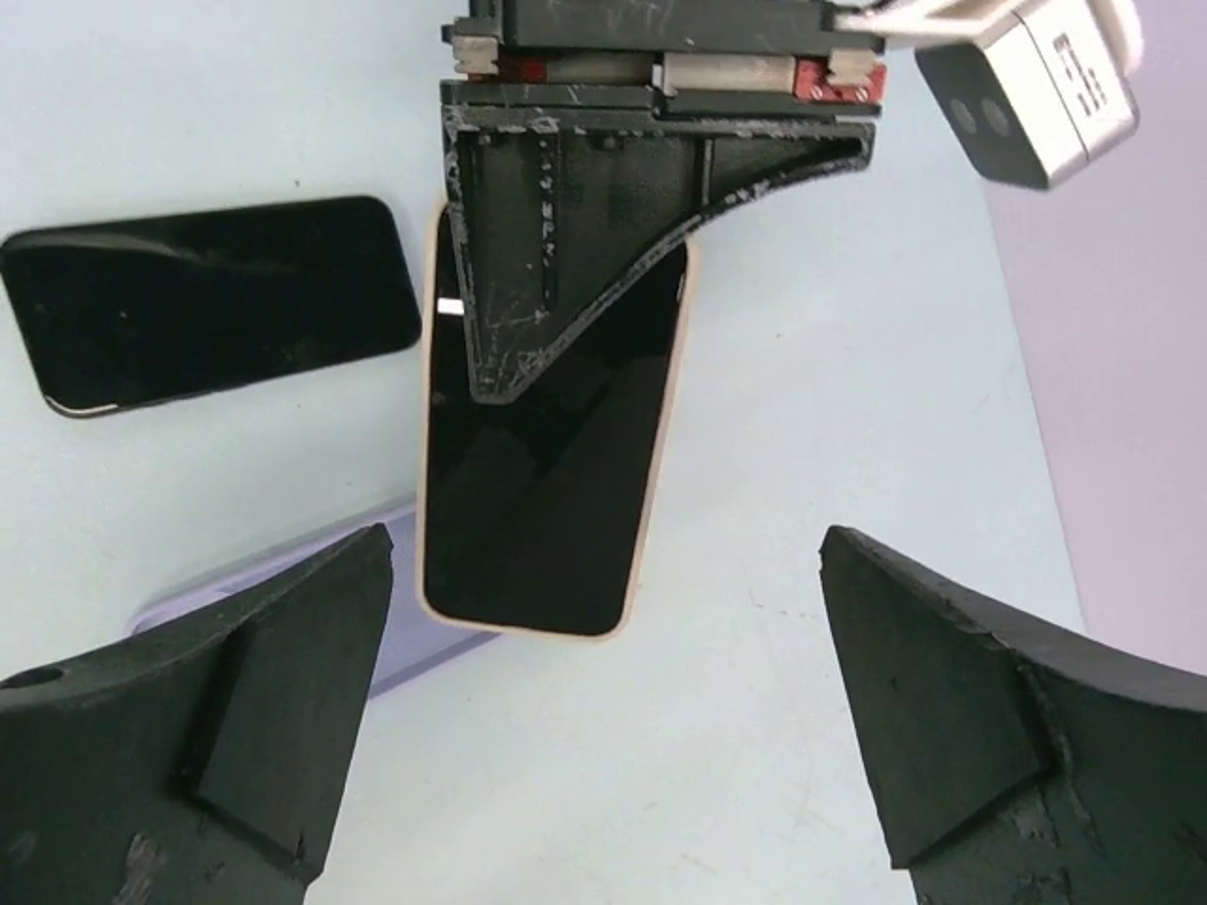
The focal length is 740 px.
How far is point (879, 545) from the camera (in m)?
0.131
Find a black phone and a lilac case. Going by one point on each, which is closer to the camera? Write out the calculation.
Black phone: pixel (157, 310), depth ≈ 28.8 cm
Lilac case: pixel (417, 641), depth ≈ 33.7 cm
Depths: 28.8 < 33.7
Closer: black phone
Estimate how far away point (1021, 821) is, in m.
0.077
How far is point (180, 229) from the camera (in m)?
0.292
